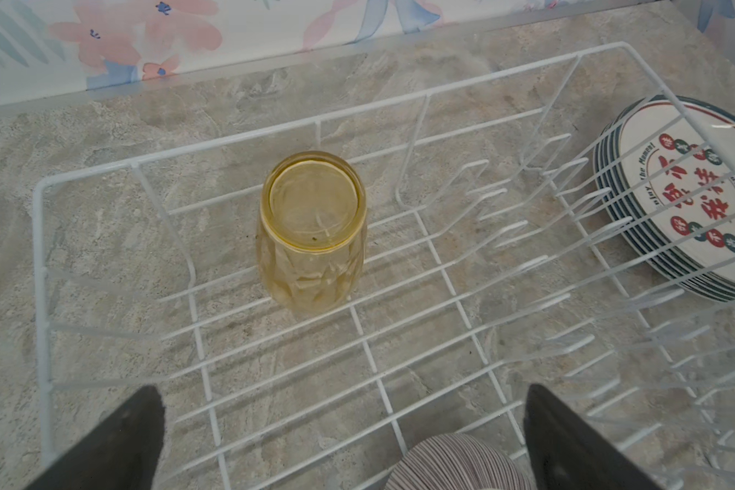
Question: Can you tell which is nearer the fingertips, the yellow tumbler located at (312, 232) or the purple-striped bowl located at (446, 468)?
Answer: the yellow tumbler

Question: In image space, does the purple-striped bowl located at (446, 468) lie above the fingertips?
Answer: no

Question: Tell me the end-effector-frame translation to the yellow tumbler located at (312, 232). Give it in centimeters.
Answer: 2 cm to the left, 2 cm down, 11 cm forward

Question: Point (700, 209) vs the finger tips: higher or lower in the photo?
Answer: higher

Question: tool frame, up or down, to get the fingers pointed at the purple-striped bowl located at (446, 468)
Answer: down

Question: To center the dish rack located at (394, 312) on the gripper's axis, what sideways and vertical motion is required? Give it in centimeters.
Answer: 5 cm to the right, 13 cm down

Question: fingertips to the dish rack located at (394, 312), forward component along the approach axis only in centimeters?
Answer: 17 cm

